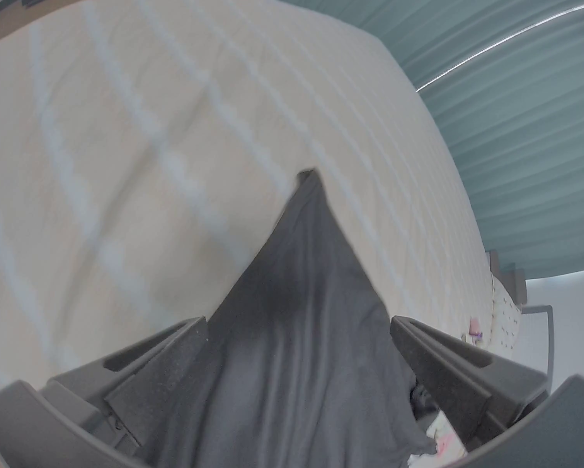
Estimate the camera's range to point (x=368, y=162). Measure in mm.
291 millimetres
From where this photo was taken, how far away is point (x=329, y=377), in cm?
18.2 centimetres
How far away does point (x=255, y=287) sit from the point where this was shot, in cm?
16.2 centimetres
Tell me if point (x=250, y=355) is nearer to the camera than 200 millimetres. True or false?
true
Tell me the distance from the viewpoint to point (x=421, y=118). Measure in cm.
60.1 centimetres
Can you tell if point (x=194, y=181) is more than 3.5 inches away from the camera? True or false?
true
